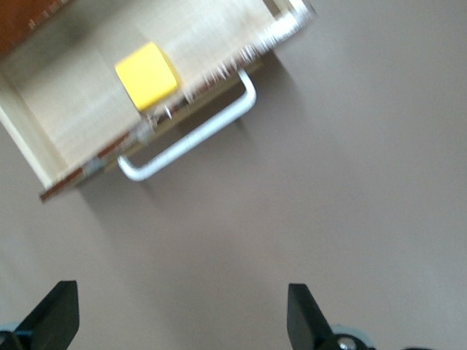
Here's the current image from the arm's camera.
If the photo were flipped vertically, which side would the yellow block @ <147, 73> be on, left or right?
Answer: Left.
Reading the image from its left edge, does the white handle come later than the yellow block @ <147, 73>?
Answer: Yes.
